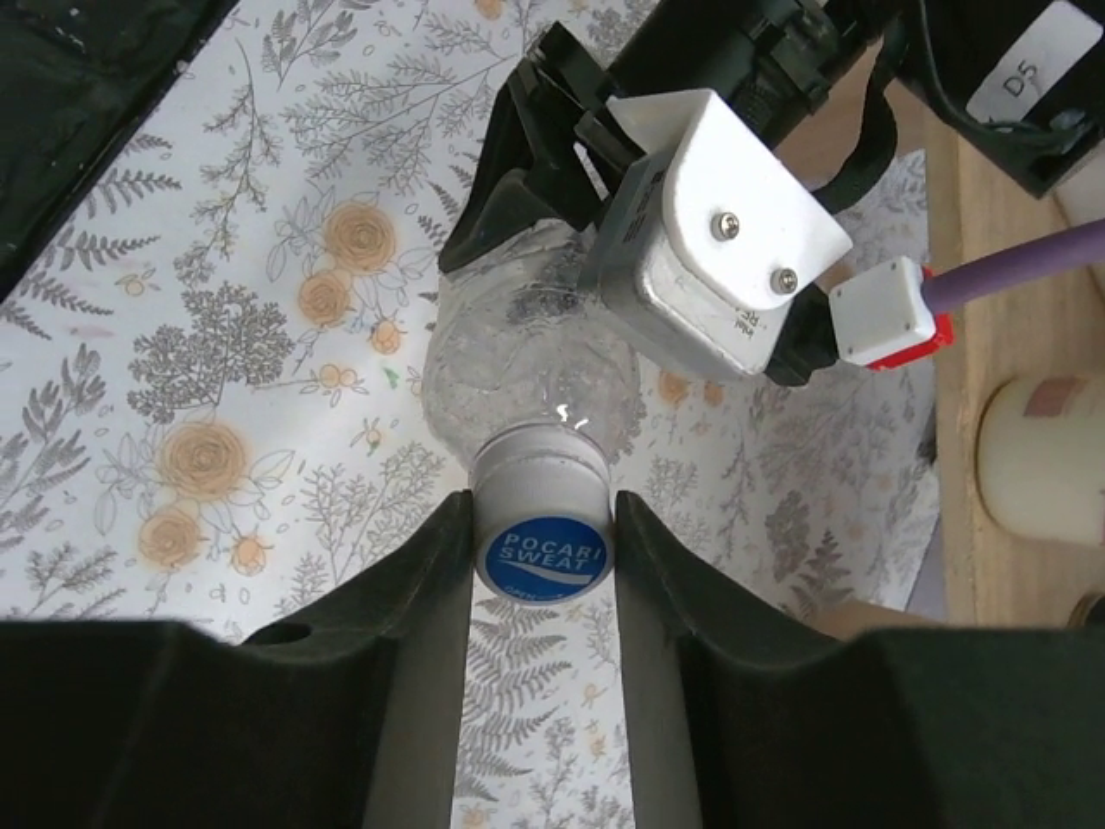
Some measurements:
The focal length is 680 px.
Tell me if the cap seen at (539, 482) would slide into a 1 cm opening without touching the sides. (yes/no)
no
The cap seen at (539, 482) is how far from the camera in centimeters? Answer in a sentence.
The cap seen at (539, 482) has a depth from the camera of 13.8 cm.
